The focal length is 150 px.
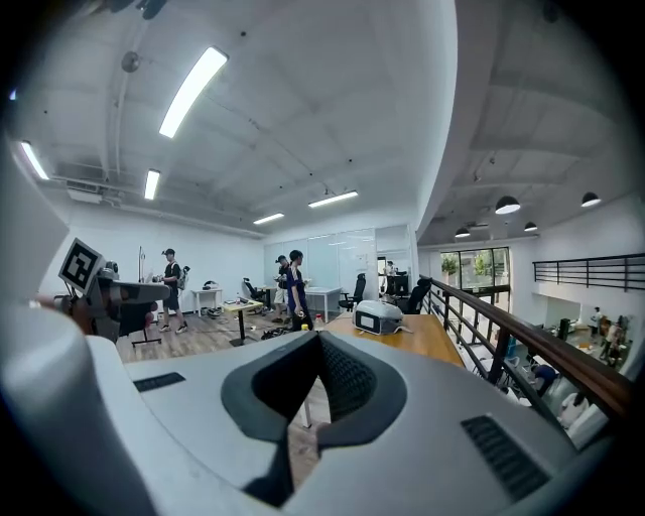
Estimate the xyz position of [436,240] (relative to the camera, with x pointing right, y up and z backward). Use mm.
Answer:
(4638, 624, -5281)

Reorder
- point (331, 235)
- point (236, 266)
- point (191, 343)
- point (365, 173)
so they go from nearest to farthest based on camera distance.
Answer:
1. point (191, 343)
2. point (365, 173)
3. point (331, 235)
4. point (236, 266)

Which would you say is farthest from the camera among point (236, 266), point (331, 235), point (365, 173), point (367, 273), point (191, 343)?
point (236, 266)

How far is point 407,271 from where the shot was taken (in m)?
4.60

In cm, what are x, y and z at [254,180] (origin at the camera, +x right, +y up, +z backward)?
(-186.3, 208.7, -380.4)

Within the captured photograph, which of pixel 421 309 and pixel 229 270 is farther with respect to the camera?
pixel 229 270

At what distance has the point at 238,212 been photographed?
4.96 meters

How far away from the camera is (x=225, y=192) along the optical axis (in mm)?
4147

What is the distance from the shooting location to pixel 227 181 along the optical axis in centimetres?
363.9

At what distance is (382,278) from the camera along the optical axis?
16.578 feet

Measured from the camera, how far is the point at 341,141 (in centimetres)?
265.4

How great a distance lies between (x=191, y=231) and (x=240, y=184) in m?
2.20

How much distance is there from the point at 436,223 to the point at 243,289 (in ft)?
26.39

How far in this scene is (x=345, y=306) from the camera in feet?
11.71

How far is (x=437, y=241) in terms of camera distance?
5262 millimetres

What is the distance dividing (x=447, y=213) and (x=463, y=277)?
9.116 ft

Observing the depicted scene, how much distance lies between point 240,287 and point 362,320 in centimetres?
528.6

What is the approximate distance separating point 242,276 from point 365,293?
4.38m

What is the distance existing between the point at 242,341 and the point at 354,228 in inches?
151.97

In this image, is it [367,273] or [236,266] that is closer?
[367,273]

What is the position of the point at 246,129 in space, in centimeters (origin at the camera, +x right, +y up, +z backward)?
(-137.3, 231.4, -215.3)

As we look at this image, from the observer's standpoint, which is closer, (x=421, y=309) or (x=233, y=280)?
(x=421, y=309)

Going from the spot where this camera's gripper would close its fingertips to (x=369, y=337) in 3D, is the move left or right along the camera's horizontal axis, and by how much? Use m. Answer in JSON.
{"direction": "right", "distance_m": 0.369}

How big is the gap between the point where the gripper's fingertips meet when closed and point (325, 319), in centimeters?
384.7

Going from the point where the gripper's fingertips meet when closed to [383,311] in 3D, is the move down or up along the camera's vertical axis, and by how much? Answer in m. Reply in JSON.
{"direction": "down", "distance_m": 0.362}

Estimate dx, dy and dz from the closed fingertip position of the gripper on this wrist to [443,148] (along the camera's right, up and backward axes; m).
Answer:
(0.982, 0.908, -0.764)

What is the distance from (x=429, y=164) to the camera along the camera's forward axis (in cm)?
139.2
